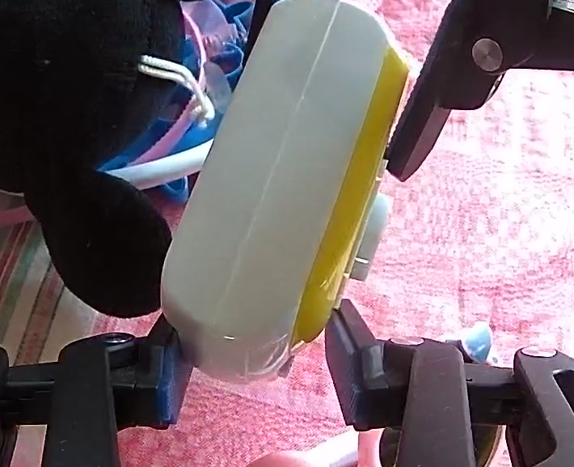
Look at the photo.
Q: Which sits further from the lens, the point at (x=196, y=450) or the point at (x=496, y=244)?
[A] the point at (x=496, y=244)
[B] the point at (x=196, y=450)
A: A
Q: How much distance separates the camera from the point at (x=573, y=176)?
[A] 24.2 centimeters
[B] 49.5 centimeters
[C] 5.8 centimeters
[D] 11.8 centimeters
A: A
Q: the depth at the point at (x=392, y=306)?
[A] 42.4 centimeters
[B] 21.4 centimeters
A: B
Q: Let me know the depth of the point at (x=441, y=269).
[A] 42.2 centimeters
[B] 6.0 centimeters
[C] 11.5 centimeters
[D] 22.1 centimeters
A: D
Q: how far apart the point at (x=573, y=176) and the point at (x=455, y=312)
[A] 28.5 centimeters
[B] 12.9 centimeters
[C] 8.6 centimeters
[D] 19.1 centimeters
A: C
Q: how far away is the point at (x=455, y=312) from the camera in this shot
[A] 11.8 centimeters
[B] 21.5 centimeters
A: B
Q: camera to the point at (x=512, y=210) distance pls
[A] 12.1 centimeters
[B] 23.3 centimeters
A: B
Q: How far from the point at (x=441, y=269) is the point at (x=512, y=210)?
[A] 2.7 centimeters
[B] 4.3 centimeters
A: B
